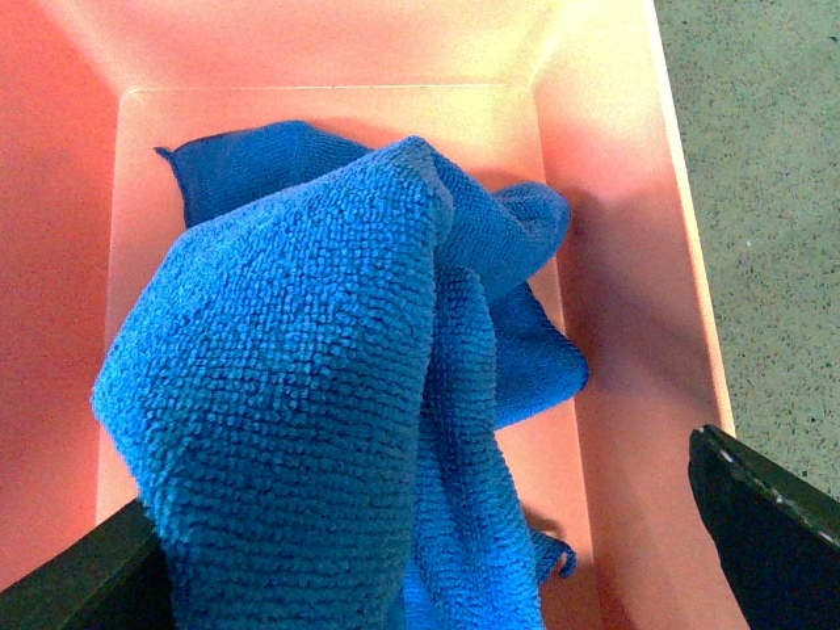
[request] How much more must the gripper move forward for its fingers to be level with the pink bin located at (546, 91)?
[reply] around 204 millimetres
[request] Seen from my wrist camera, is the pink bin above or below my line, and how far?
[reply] 40 millimetres up
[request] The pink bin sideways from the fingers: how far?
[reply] 54 millimetres right
